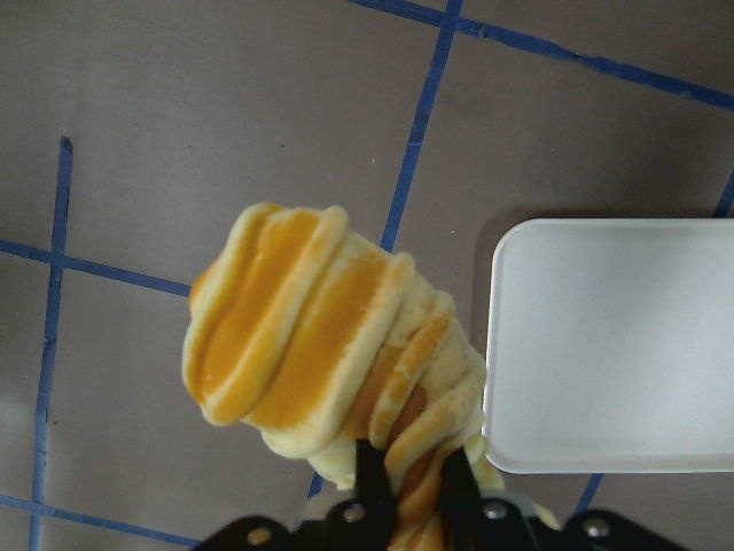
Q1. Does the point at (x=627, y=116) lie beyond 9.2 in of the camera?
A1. yes

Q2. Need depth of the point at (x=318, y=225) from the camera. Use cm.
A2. ~15.2 cm

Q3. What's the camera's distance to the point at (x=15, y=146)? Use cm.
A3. ~39.0 cm

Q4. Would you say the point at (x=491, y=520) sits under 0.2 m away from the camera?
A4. yes

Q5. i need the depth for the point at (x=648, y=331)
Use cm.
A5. ~42.6 cm

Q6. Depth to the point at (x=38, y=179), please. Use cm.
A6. ~39.8 cm

